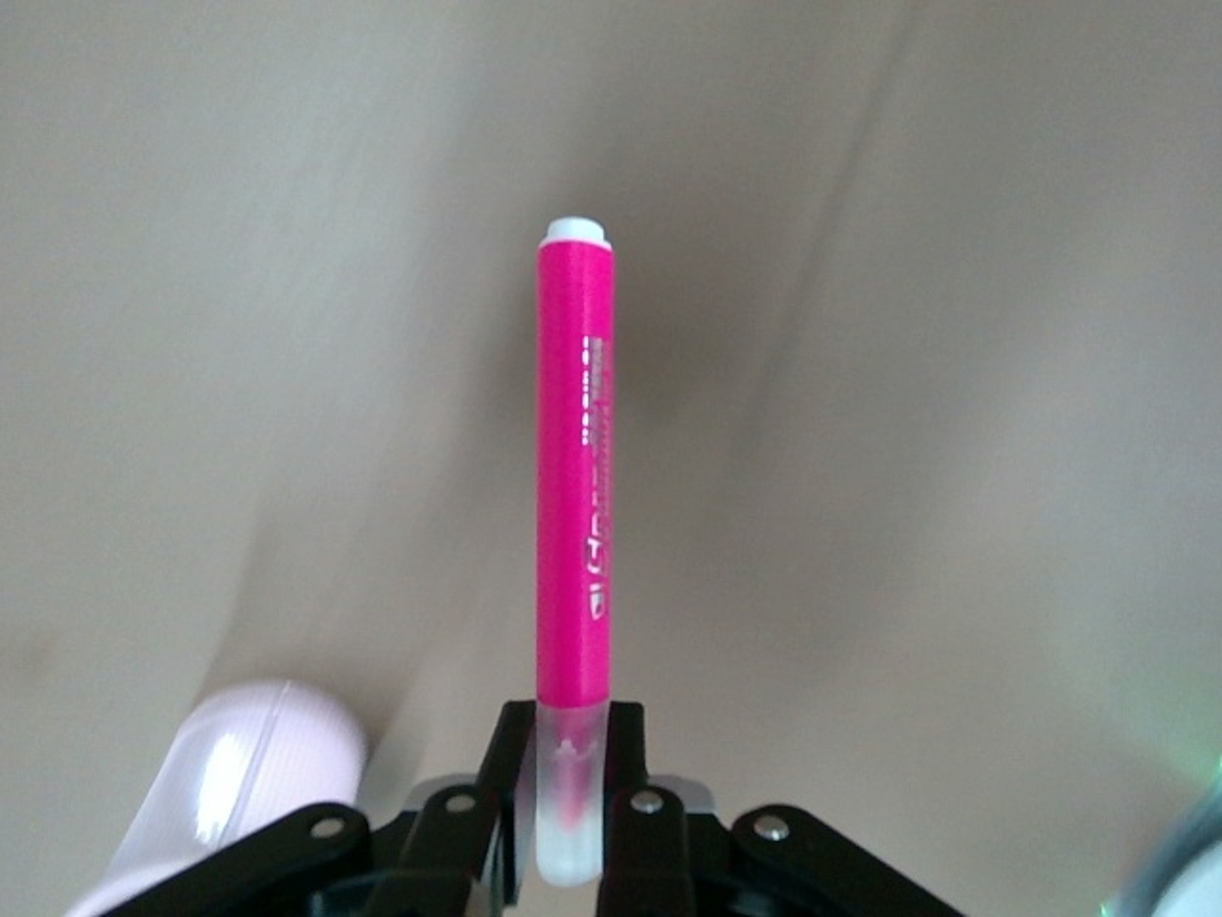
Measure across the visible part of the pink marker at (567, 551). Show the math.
Real size: about 1.5 cm
Edge pixels: (536, 551), (611, 552)
Size in the image = sqrt((611 - 536)^2 + (552 - 551)^2) = 75 px
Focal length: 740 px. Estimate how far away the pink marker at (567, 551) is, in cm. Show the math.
Distance = focal length * real size / size in the image = 740 * 1.5 / 75 = 14.8 cm
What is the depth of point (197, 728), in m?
0.295
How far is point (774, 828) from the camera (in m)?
0.108
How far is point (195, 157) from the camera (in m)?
0.238
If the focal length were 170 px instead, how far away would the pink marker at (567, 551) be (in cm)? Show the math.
Distance = focal length * real size / size in the image = 170 * 1.5 / 75 = 3.4 cm
